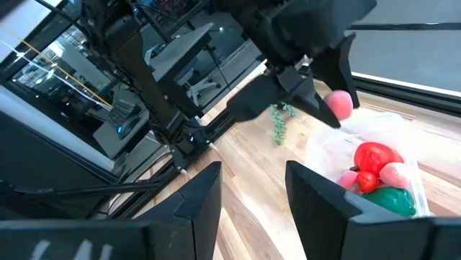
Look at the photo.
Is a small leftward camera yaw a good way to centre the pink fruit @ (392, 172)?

No.

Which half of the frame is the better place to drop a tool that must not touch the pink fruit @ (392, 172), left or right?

Left.

